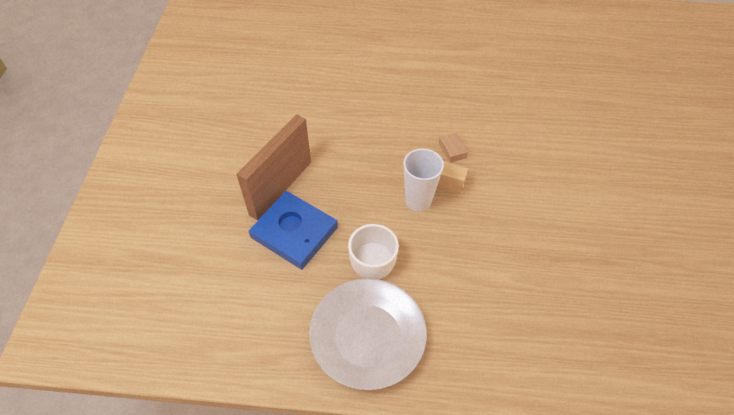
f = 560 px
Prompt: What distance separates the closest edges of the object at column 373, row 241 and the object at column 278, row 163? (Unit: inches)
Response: 7.1 in

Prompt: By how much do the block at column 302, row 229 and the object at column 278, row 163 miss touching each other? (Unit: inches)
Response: 0.5 in

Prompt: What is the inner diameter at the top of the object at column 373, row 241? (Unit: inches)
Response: 3.0 in

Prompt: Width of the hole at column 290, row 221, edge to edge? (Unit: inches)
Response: 1.6 in

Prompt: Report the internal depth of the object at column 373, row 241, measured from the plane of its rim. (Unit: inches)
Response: 2.0 in

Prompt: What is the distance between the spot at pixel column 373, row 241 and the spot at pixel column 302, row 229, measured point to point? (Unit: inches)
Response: 5.0 in

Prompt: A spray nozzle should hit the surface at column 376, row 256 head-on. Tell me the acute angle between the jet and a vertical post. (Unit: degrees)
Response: 0 degrees

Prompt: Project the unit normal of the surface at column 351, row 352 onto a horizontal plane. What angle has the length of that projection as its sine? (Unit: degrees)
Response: 0 degrees

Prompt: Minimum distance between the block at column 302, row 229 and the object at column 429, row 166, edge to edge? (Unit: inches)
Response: 5.3 in

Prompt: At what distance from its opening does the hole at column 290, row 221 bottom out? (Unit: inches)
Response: 0.6 in

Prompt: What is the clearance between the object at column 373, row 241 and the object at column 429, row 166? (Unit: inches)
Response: 3.3 in

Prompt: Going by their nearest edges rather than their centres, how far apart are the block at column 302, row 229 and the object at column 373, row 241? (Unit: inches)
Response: 2.0 in

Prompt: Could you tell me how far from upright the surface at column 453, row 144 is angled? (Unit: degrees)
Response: 90 degrees

